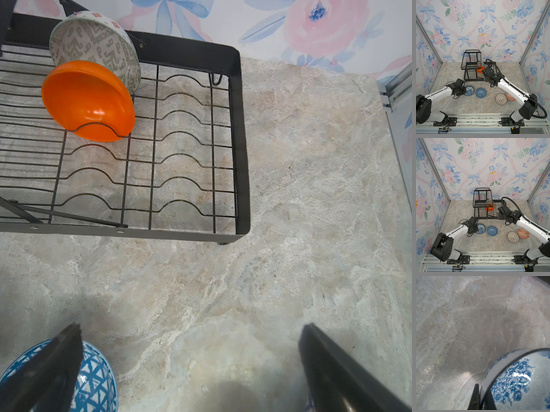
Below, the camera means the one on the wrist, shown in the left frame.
(1) Let me know how far beyond the plain orange bowl located at (x=88, y=100) point (x=266, y=237) sits along the viewing direction.
Solution: The distance from the camera to point (x=266, y=237) minus the distance to the plain orange bowl located at (x=88, y=100) comes out to 5.6 cm.
(2) Kindly provide the distance between point (x=393, y=13) and the dish rack located at (x=242, y=142).
Solution: A string stretched from point (x=393, y=13) to the dish rack located at (x=242, y=142) would measure 36.0 cm.
(3) Estimate the camera's range to the dish rack located at (x=242, y=142).
Solution: Measured from the camera, the dish rack located at (x=242, y=142) is 33.4 cm away.
